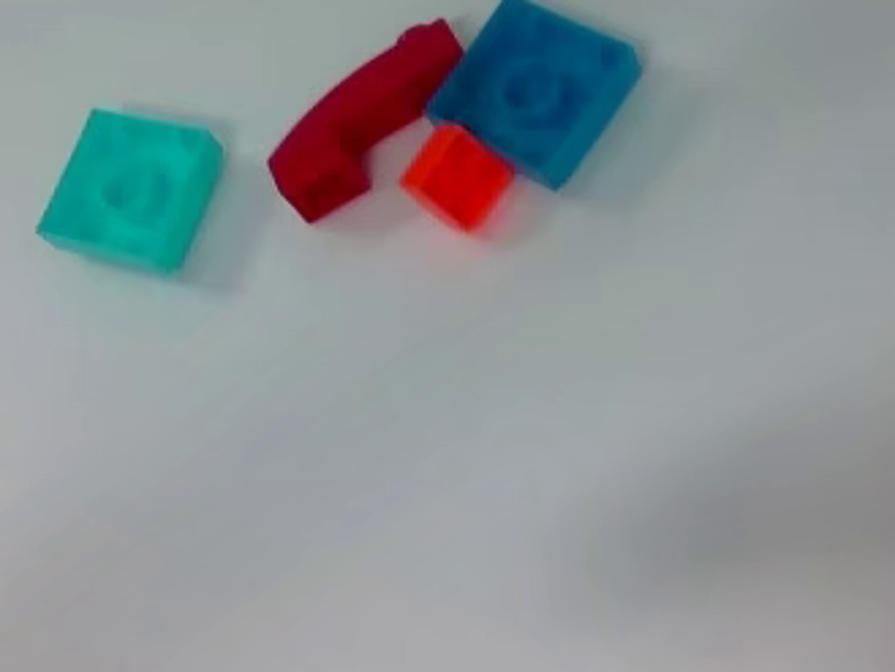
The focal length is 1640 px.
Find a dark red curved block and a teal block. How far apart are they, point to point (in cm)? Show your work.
Dark red curved block: at (319, 170), depth ≈ 33.8 cm
Teal block: at (137, 183), depth ≈ 36.0 cm
Gap in the image plane ≈ 4.1 cm
Depth gap = 36.0 − 33.8 = 2.2 cm
Total distance = √(gap in the image plane² + depth gap²) = √(4.1² + 2.2²) = 4.7 cm
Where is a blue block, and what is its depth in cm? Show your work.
Pixel: (537, 88)
Opposite edges: (472, 45), (601, 126)
Size in pixels = √((601 − 472)² + (126 − 45)²) = 152 px
Real size ≈ 3.3 cm
Depth = focal length × real size ÷ size in pixels = 1640 × 3.3 ÷ 152 = 35.6 cm
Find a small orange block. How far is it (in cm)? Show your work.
Pixel: (458, 180)
Opposite edges: (422, 152), (493, 202)
Size in pixels = √((493 − 422)² + (202 − 152)²) = 87 px
Real size ≈ 1.8 cm
Depth = focal length × real size ÷ size in pixels = 1640 × 1.8 ÷ 87 = 33.9 cm
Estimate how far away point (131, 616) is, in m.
0.32
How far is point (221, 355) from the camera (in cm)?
34.4
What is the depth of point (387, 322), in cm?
33.3
